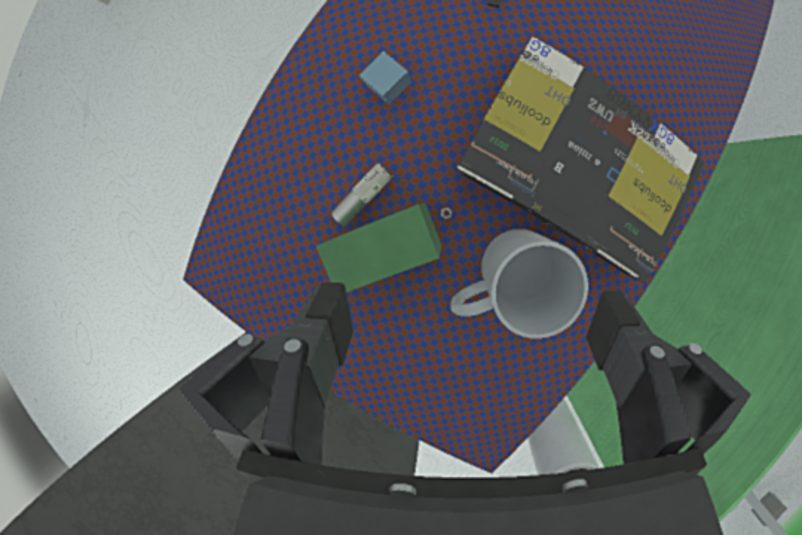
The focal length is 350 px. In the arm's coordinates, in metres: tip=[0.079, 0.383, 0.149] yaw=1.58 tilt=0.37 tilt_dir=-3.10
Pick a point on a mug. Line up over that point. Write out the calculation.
Mug: pixel (527, 284)
Where the gripper would land: (460, 235)
Offset right in the picture ≈ 0.073 m
Offset up in the picture ≈ -0.049 m
Picture right, in the arm's axes = (cos(yaw), sin(yaw)) = (cos(1.58), sin(1.58)) = (-0.009, 1.000)
Picture up, in the arm's axes = (-sin(yaw), cos(yaw)) = (-1.000, -0.009)
Move = offset right × picture right + offset up × picture up = 0.073 × (-0.009, 1.000) + (-0.049) × (-1.000, -0.009) = (0.048, 0.073) m
Target = tip + move = (0.079, 0.383) + (0.048, 0.073) = (0.127, 0.456) m
Length of the move = √(0.048² + 0.073²) = 0.087 m
Lined up before moving (within 0.02 m)? 0.087 ≥ 0.02, so no
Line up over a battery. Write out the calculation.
Battery: pixel (361, 195)
Where the gripper would land: (460, 235)
Offset right in the picture ≈ -0.099 m
Offset up in the picture ≈ 0.040 m
Picture right, in the arm's axes = (cos(yaw), sin(yaw)) = (cos(1.58), sin(1.58)) = (-0.009, 1.000)
Picture up, in the arm's axes = (-sin(yaw), cos(yaw)) = (-1.000, -0.009)
Move = offset right × picture right + offset up × picture up = -0.099 × (-0.009, 1.000) + 0.040 × (-1.000, -0.009) = (-0.039, -0.099) m
Target = tip + move = (0.079, 0.383) + (-0.039, -0.099) = (0.040, 0.284) m
Length of the move = √((-0.039)² + (-0.099)²) = 0.106 m
Lined up before moving (within 0.02 m)? 0.106 ≥ 0.02, so no
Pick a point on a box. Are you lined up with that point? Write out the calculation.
Box: pixel (584, 161)
Where the gripper would land: (460, 235)
Offset right in the picture ≈ 0.109 m
Offset up in the picture ≈ 0.079 m
Picture right, in the arm's axes = (cos(yaw), sin(yaw)) = (cos(1.58), sin(1.58)) = (-0.009, 1.000)
Picture up, in the arm's axes = (-sin(yaw), cos(yaw)) = (-1.000, -0.009)
Move = offset right × picture right + offset up × picture up = 0.109 × (-0.009, 1.000) + 0.079 × (-1.000, -0.009) = (-0.080, 0.108) m
Target = tip + move = (0.079, 0.383) + (-0.080, 0.108) = (-0.001, 0.491) m
Length of the move = √((-0.080)² + 0.108²) = 0.134 m
Lined up (within 0.02 m)? 0.134 ≥ 0.02, so no
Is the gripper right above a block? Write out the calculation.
Block: pixel (382, 248)
Where the gripper would land: (460, 235)
Offset right in the picture ≈ -0.067 m
Offset up in the picture ≈ -0.005 m
Picture right, in the arm's axes = (cos(yaw), sin(yaw)) = (cos(1.58), sin(1.58)) = (-0.009, 1.000)
Picture up, in the arm's axes = (-sin(yaw), cos(yaw)) = (-1.000, -0.009)
Move = offset right × picture right + offset up × picture up = -0.067 × (-0.009, 1.000) + (-0.005) × (-1.000, -0.009) = (0.006, -0.067) m
Target = tip + move = (0.079, 0.383) + (0.006, -0.067) = (0.085, 0.316) m
Length of the move = √(0.006² + (-0.067)²) = 0.067 m
Lined up (within 0.02 m)? 0.067 ≥ 0.02, so no
